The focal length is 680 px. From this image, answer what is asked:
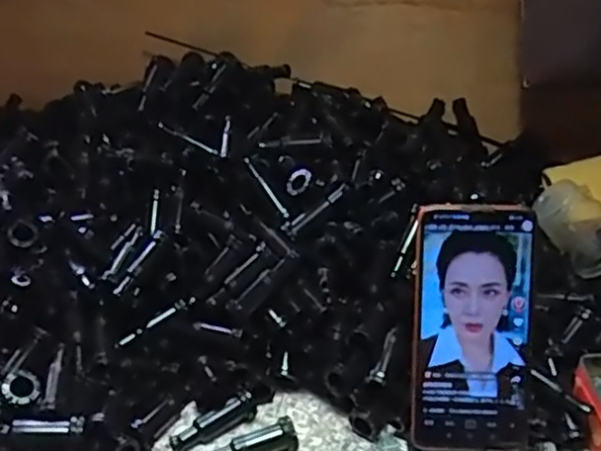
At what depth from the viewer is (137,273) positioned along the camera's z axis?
1.750ft

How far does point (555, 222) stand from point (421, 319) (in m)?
0.197

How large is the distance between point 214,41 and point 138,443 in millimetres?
428

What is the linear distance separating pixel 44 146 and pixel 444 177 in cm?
38.0

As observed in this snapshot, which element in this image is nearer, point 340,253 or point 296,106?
point 340,253

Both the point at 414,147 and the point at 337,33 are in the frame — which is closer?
the point at 414,147

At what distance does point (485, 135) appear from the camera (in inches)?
29.17

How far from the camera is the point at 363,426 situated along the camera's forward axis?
49.8 centimetres

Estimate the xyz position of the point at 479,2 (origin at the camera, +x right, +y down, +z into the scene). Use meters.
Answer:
(0.182, -0.226, 0.699)

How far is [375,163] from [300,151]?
70mm

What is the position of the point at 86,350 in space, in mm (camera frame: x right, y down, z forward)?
(-161, 94, 511)

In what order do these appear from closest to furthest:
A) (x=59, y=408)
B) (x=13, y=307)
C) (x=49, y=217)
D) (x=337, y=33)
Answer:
(x=59, y=408)
(x=13, y=307)
(x=49, y=217)
(x=337, y=33)

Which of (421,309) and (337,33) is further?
(337,33)

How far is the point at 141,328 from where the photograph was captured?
54.3cm

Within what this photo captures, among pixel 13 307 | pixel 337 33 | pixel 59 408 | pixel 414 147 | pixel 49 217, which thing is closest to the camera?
pixel 59 408

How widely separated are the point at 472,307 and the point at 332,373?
123 mm

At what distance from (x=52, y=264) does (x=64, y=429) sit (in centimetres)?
15.6

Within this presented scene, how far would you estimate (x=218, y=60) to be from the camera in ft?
2.278

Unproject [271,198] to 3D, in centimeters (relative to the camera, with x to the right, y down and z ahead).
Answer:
(-2.5, -2.3, 58.3)

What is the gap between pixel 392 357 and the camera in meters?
0.511

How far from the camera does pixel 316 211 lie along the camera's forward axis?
57.1 centimetres

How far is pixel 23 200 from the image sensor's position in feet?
1.915

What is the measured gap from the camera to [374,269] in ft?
1.826
